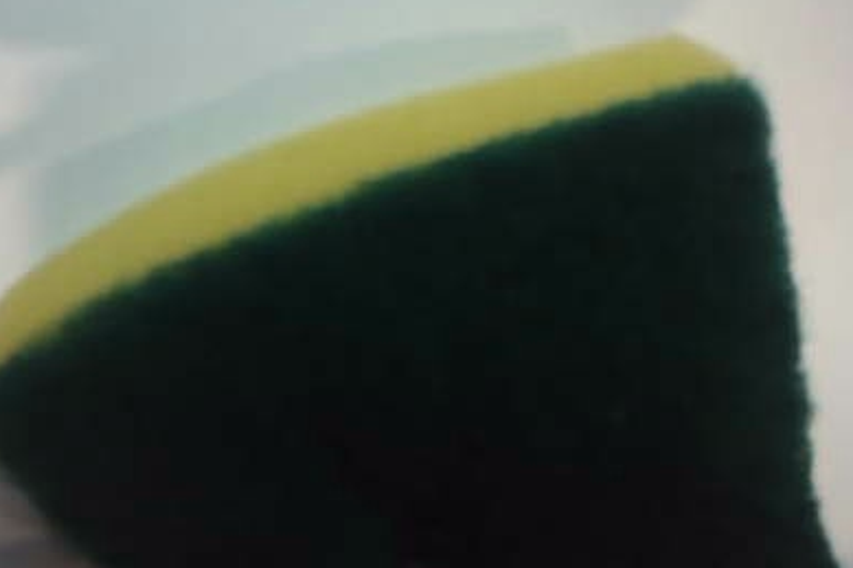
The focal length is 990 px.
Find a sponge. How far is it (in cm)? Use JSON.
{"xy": [422, 395], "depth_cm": 8.3}
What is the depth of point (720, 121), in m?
0.098
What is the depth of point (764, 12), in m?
0.115
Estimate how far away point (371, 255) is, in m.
0.082
